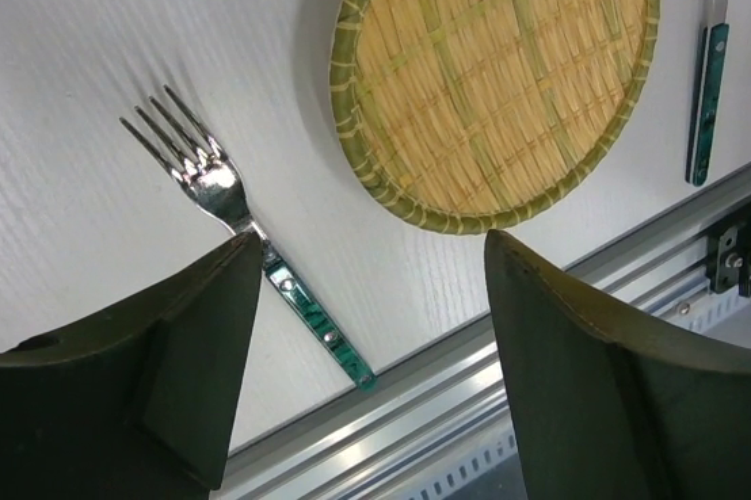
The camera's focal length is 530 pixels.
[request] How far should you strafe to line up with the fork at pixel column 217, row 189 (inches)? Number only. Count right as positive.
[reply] -2.7
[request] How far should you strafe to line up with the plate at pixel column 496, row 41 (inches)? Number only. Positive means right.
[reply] 2.3
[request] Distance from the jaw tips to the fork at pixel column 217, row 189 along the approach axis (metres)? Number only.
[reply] 0.063
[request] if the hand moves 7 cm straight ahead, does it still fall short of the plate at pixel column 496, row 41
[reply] Yes
